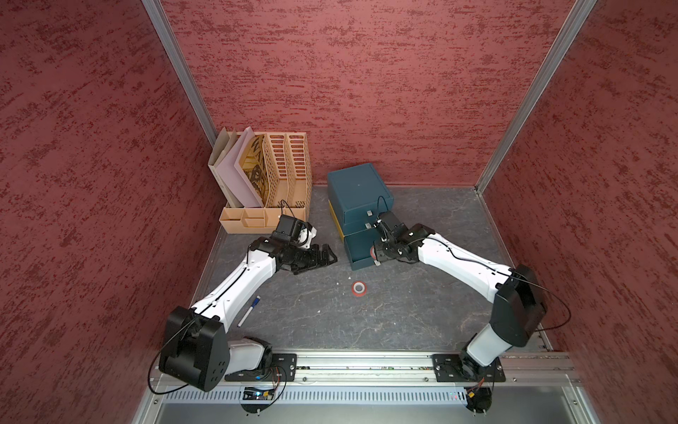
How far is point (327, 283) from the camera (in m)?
0.93
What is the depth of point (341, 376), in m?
0.74
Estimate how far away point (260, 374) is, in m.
0.68
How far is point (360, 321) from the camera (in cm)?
84.4
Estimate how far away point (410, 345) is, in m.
0.80
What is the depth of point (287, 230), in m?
0.66
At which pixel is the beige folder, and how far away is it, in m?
(231, 201), 1.010 m
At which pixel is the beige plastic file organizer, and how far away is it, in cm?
(284, 190), 119.5 cm
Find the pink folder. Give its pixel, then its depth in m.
(241, 195), 1.007 m
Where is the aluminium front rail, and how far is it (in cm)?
(316, 368), 76.5 cm
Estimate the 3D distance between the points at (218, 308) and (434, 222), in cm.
90.9
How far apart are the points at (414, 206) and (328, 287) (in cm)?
53.4
